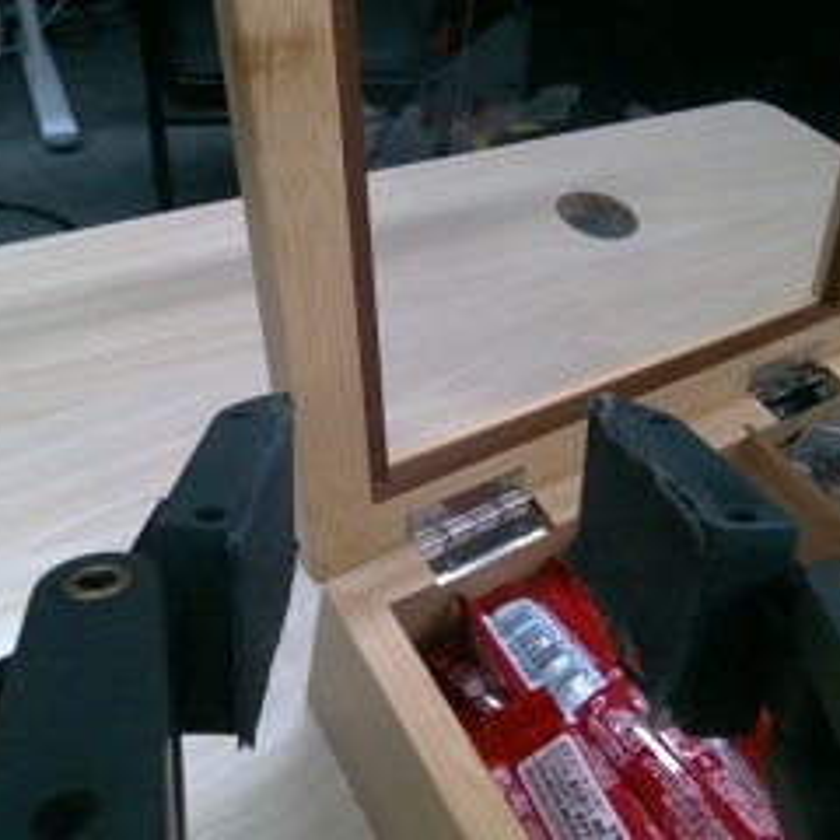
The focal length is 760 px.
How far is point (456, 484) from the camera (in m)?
0.201
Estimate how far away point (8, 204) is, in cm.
138.8
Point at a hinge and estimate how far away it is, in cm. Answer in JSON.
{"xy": [477, 523], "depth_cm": 20.6}
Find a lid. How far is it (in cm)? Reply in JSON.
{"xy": [621, 257], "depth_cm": 21.0}
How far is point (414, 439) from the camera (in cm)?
19.3
